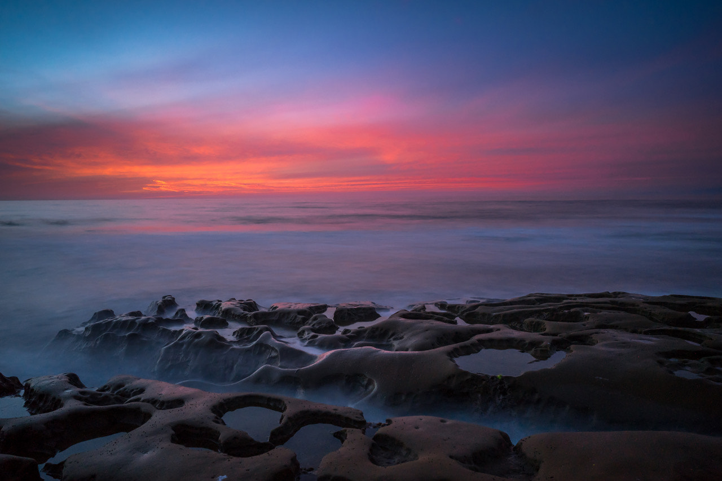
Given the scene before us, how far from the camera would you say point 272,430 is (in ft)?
9.70

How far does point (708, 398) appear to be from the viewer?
2967 mm

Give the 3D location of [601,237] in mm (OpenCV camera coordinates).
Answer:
(11613, -163, 18797)

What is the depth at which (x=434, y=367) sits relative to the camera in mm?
3697

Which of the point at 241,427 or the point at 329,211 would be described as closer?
the point at 241,427

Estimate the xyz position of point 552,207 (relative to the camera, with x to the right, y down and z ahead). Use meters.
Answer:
(25.02, -4.27, 50.88)

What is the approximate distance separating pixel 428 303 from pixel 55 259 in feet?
42.2

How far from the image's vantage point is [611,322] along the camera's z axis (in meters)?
4.84

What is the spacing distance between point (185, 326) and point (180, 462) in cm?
351

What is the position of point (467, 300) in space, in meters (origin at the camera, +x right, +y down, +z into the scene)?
(1.99, 1.11, 7.25)

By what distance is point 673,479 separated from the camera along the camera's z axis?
84.9 inches

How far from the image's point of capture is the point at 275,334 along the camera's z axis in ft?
17.5

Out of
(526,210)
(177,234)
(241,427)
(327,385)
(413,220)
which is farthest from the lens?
(526,210)

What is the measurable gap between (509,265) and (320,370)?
8797 millimetres

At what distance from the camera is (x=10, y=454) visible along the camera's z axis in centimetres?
266

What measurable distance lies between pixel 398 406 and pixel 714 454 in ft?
6.84

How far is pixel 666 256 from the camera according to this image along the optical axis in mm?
13016

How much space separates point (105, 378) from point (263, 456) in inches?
124

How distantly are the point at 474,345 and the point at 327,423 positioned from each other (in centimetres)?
193

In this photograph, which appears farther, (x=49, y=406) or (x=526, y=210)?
(x=526, y=210)

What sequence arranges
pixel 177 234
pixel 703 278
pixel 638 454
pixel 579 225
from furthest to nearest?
pixel 579 225 → pixel 177 234 → pixel 703 278 → pixel 638 454

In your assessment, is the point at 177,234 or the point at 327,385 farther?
the point at 177,234

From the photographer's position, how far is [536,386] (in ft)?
10.9
